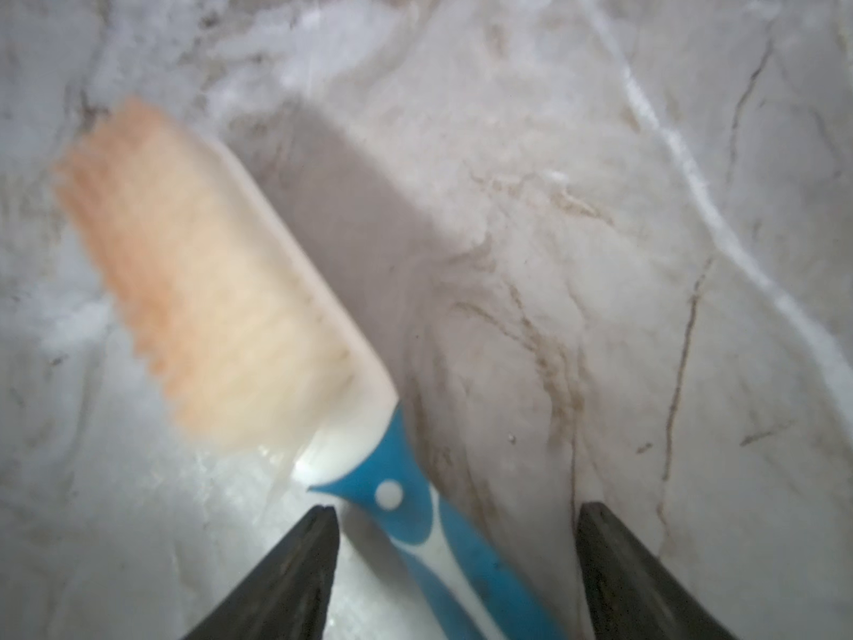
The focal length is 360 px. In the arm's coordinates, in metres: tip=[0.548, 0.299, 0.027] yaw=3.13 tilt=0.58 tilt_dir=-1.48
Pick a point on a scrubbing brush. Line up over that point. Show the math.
Scrubbing brush: at (203, 276)
Spot straight below the gripper: (460, 522)
Error right in the image ≈ -0.056 m
Error up in the image ≈ 0.056 m
Image right, in the arm's axes = (cos(yaw), sin(yaw)) = (cos(3.13), sin(3.13)) = (-1.000, 0.012)
Image up, in the arm's axes = (-sin(yaw), cos(yaw)) = (-0.012, -1.000)
Move = error right × image right + error up × image up = -0.056 × (-1.000, 0.012) + 0.056 × (-0.012, -1.000) = (0.055, -0.057) m
Target = tip + move = (0.548, 0.299) + (0.055, -0.057) = (0.603, 0.242) m
Length of the move = √(0.055² + (-0.057)²) = 0.079 m
Lined up before moving (within 0.02 m)? 0.079 ≥ 0.02, so no
